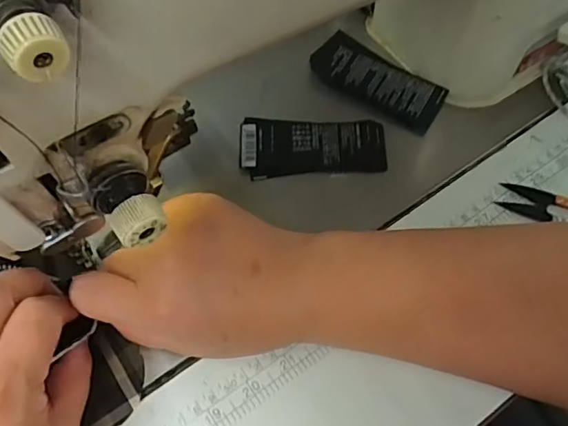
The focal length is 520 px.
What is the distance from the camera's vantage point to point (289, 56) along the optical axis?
38.9 centimetres

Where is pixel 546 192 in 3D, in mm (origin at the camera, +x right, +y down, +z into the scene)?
(172, -13, 344)

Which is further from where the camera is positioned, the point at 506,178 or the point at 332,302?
the point at 506,178

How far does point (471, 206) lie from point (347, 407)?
15.1 centimetres

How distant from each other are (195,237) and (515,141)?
0.774ft

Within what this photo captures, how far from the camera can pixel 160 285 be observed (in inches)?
9.40

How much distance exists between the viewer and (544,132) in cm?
36.1

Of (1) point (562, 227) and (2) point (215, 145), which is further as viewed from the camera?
(2) point (215, 145)

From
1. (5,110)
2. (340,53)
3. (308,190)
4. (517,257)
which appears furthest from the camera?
(340,53)

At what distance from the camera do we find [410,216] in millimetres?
338

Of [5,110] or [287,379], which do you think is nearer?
[5,110]

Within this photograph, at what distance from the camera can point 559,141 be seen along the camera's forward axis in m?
0.360

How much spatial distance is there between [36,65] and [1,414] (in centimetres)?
15.9

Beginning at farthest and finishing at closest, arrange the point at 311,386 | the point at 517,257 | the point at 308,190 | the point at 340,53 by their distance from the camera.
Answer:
the point at 340,53 > the point at 308,190 > the point at 311,386 > the point at 517,257

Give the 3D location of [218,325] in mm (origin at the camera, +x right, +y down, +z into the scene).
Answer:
(-31, 54, 250)

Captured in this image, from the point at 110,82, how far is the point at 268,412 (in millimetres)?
197

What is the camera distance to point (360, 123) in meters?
0.363

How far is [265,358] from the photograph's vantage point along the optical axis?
30.0cm

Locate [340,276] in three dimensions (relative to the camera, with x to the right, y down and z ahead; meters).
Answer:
(0.029, 0.032, 0.268)

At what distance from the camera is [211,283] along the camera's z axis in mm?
249

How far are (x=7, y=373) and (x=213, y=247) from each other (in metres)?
0.102

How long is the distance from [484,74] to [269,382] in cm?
24.0

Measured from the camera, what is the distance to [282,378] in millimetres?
295
